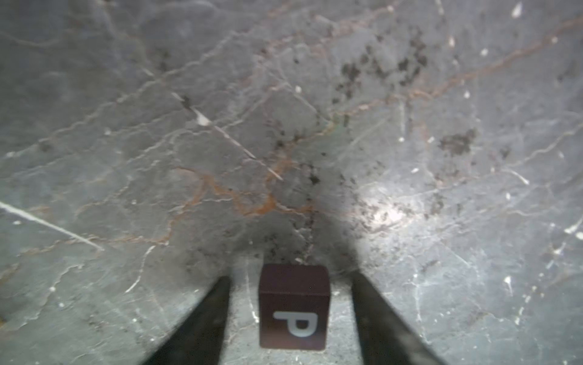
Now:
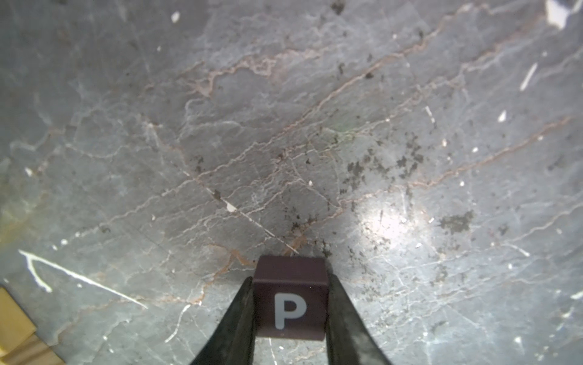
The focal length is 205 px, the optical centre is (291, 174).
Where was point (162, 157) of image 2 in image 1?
[116, 48]
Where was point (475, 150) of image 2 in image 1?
[484, 52]
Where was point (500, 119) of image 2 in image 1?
[514, 14]
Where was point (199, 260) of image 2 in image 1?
[166, 188]
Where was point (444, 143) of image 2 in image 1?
[451, 42]
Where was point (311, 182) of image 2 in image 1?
[298, 88]
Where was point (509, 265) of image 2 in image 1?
[507, 195]
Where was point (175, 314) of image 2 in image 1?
[136, 257]
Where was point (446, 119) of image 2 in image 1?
[456, 11]
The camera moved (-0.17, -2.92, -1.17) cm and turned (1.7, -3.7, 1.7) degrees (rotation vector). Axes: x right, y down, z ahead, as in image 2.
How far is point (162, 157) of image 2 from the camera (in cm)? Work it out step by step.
Same point in image 1: (116, 48)
Lens distortion: small, but non-square pixels can throw off triangulation
Depth: about 8.5 cm
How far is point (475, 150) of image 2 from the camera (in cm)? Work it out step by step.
Same point in image 1: (484, 52)
Lens distortion: small, but non-square pixels can throw off triangulation
Depth: about 7.5 cm
